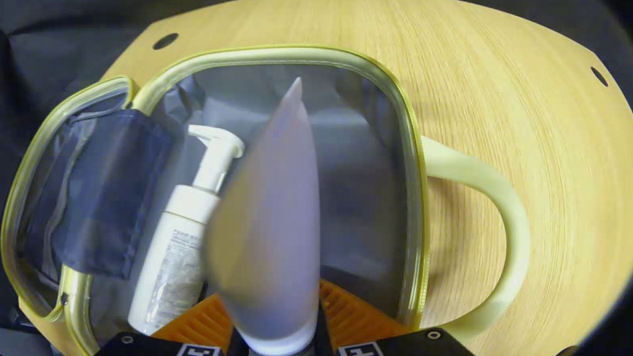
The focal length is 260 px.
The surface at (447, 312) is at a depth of 0.182 m.
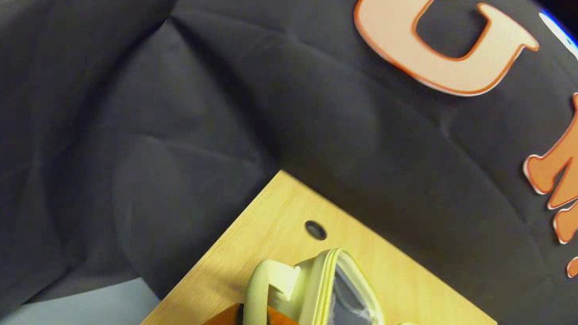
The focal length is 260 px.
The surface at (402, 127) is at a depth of 0.467 m.
